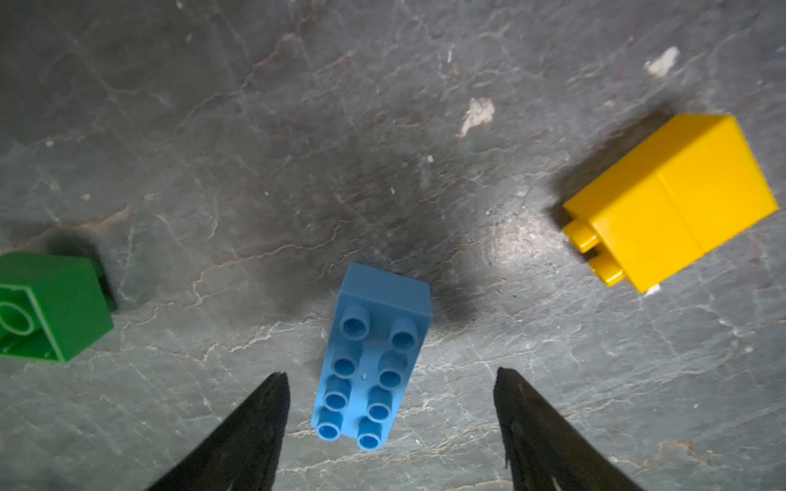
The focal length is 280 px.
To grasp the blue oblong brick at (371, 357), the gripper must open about 1.2 inches.
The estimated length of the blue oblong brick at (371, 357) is 2.5 inches.
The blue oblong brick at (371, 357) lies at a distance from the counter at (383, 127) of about 2.8 inches.
